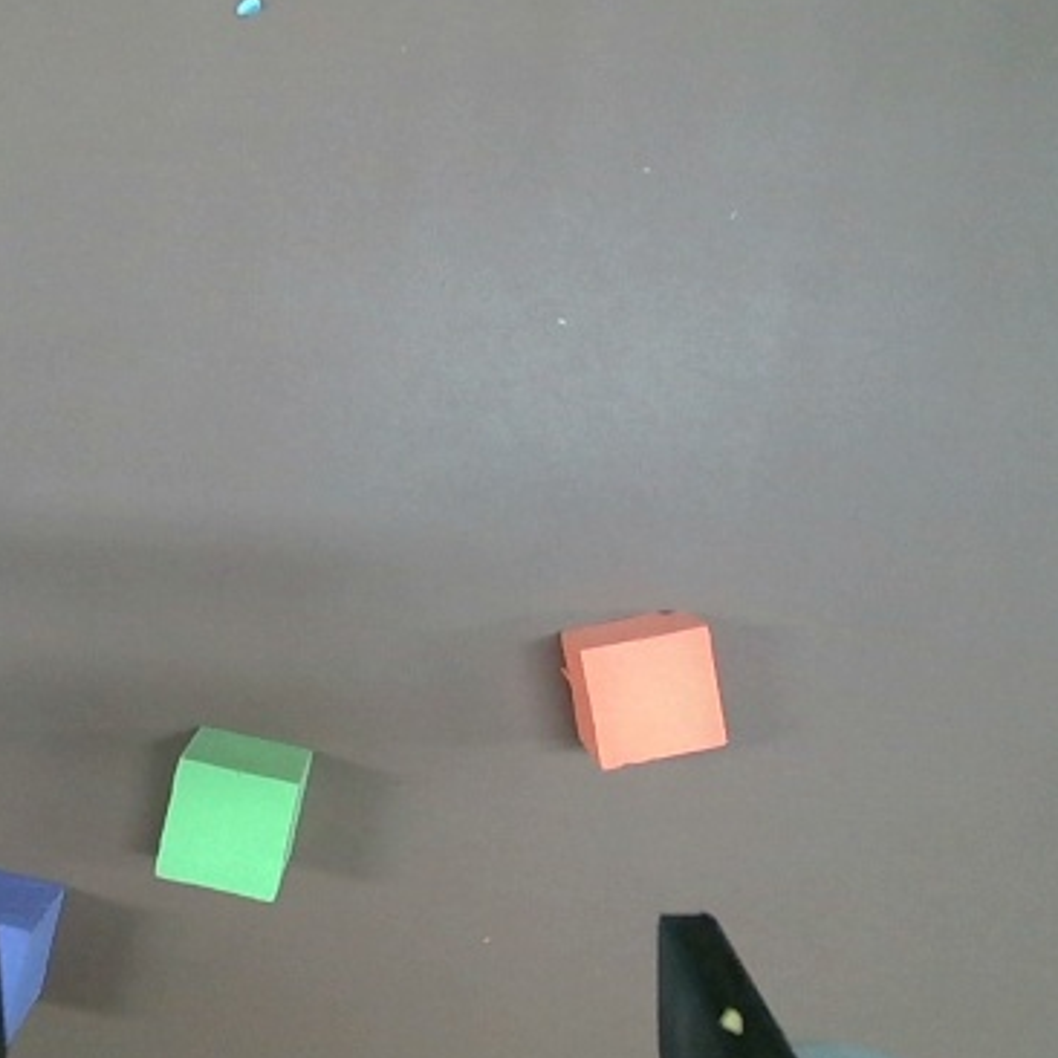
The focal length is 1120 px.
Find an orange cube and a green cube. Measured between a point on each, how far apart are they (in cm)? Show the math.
Orange cube: at (640, 672), depth ≈ 52.1 cm
Green cube: at (229, 836), depth ≈ 52.8 cm
Gap across the image ≈ 20.8 cm
Depth gap = 52.8 - 52.1 = 0.7 cm
Distance = √(gap across the image² + depth gap²) = √(20.8² + 0.7²) = 20.8 cm
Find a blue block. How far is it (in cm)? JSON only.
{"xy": [15, 903], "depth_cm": 55.8}
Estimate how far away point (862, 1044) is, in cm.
60.2
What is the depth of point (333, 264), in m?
0.564
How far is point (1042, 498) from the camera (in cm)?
57.6
